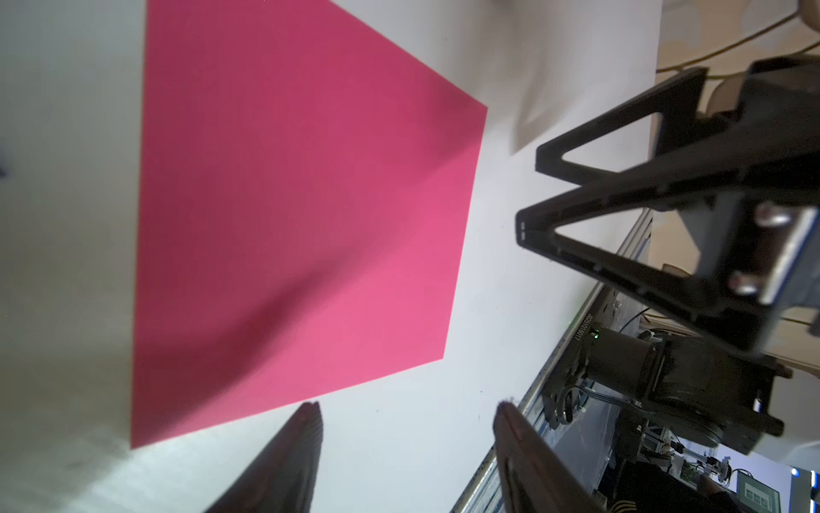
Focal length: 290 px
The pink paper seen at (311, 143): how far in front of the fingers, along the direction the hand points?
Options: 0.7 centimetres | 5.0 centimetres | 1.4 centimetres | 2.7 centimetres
5.0 centimetres
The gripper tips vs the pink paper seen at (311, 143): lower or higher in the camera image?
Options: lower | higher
lower
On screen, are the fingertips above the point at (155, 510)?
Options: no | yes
yes
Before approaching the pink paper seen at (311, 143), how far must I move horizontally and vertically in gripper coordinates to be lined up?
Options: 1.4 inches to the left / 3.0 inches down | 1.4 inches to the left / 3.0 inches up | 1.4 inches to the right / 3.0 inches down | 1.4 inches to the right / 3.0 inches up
1.4 inches to the left / 3.0 inches up
